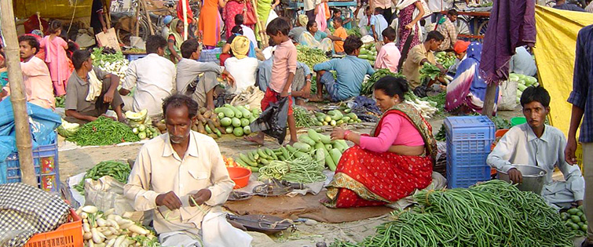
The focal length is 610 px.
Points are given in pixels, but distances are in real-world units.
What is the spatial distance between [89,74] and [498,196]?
16.8 ft

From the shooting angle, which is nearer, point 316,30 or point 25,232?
point 25,232

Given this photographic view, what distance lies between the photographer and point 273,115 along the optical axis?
6.73m

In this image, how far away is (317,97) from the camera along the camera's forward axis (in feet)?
32.0

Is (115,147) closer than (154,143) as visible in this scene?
No

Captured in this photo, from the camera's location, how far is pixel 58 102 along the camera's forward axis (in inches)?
346

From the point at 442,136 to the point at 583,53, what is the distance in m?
3.11

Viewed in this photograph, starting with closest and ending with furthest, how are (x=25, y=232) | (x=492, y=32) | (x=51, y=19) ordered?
(x=25, y=232), (x=492, y=32), (x=51, y=19)

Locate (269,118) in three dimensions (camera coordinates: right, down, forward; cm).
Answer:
(-30, -5, 680)

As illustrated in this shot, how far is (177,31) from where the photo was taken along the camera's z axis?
12.3m

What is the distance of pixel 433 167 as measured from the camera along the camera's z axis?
536 centimetres

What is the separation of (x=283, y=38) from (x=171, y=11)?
10.6 meters

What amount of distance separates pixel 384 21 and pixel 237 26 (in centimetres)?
546

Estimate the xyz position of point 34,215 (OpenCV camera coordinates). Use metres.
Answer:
(-1.43, 0.50, 3.31)

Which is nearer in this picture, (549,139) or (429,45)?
(549,139)

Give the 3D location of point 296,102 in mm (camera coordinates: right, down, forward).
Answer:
(0, -311, 8914)

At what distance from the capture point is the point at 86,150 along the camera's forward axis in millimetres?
6793

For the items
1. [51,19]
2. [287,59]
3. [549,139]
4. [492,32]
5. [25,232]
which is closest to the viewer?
[25,232]

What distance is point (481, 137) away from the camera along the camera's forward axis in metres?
4.86

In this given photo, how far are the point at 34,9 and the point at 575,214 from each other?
11.9 meters

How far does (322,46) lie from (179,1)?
10.8 ft

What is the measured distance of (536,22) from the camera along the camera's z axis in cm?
610

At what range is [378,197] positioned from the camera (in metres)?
4.82
